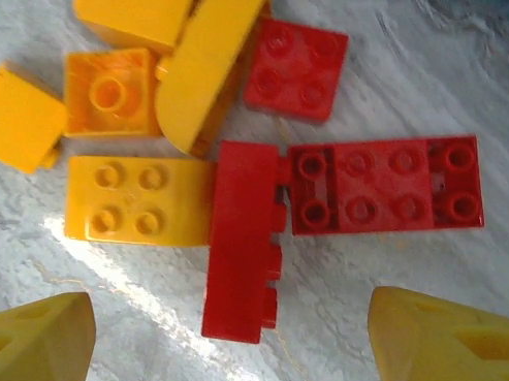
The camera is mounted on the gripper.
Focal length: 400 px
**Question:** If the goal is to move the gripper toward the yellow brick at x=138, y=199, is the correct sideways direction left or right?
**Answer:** Left

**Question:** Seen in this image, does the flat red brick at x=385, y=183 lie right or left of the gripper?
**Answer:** Right

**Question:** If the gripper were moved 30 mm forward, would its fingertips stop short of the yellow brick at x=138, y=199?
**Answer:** Yep

